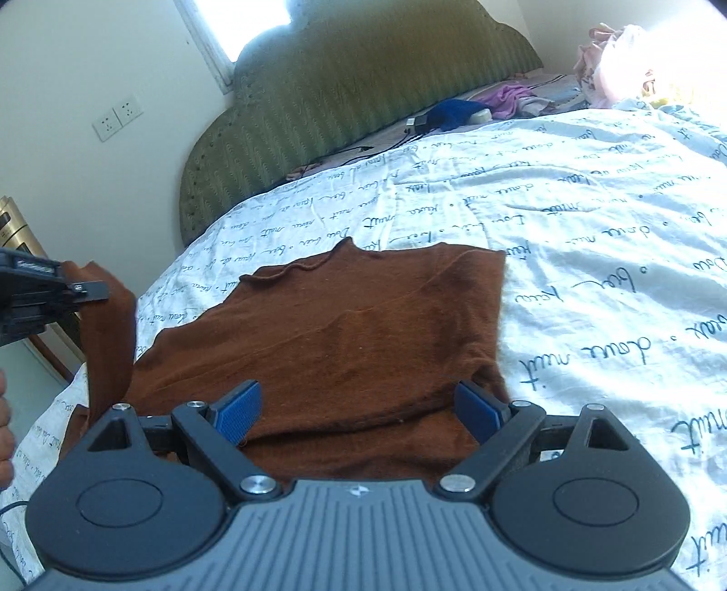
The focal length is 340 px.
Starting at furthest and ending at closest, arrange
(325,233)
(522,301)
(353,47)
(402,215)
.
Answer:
(353,47) → (325,233) → (402,215) → (522,301)

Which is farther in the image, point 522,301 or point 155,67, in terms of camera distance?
point 155,67

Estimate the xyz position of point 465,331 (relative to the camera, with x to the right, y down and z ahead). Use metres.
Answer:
(0.072, 0.018, 0.221)

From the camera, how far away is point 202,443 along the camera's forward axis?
0.218 ft

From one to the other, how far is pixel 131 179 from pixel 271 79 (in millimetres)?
591

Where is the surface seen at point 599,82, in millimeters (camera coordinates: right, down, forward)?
(582, -537, 533)

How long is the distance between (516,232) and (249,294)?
1.037 feet

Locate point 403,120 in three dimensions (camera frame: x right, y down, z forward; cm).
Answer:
(18.4, -76.1, 125.3)

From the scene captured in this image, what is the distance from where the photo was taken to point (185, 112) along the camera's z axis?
0.922 meters

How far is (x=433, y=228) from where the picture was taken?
0.374m

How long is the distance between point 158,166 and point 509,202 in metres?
1.094

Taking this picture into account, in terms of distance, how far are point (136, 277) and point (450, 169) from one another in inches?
42.79

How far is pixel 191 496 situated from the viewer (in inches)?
1.86

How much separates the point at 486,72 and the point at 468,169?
1.441 m

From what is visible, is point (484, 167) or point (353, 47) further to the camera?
point (353, 47)

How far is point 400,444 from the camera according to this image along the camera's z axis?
0.581 feet

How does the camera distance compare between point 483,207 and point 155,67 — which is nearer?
point 483,207

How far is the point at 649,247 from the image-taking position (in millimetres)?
206

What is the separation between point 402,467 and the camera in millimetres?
167

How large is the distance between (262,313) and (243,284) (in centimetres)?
8.1

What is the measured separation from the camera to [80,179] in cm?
80.6

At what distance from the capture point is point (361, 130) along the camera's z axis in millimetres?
1196

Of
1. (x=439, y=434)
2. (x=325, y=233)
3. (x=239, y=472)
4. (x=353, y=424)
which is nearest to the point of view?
(x=239, y=472)
